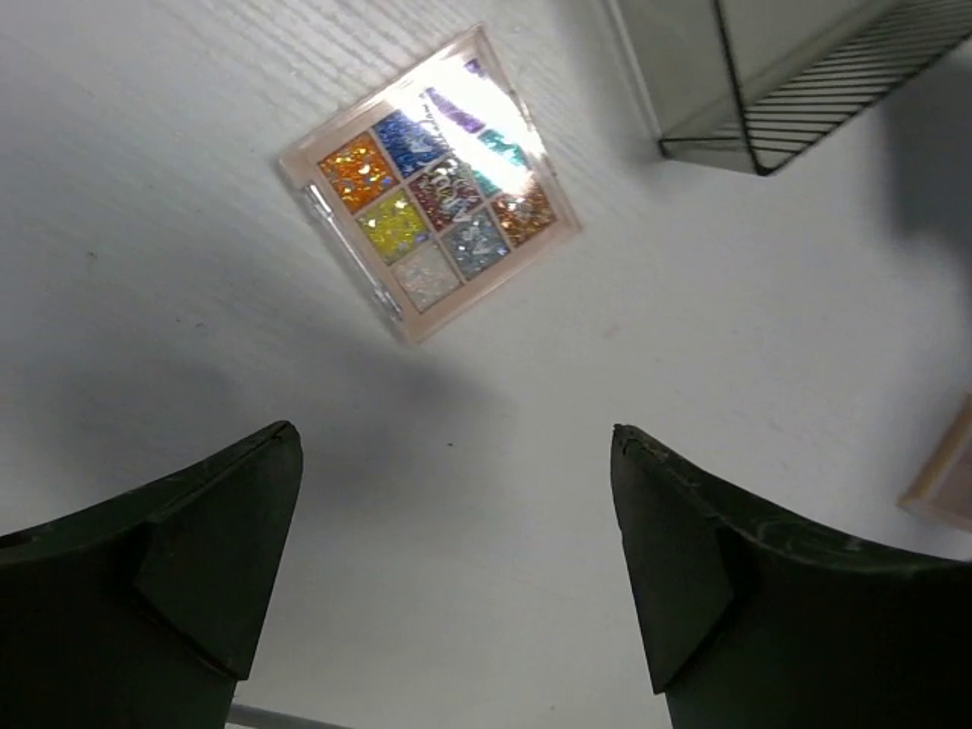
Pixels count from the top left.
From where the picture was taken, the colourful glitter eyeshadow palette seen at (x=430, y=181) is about 19 cm away.
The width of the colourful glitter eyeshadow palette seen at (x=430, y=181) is 7 cm.
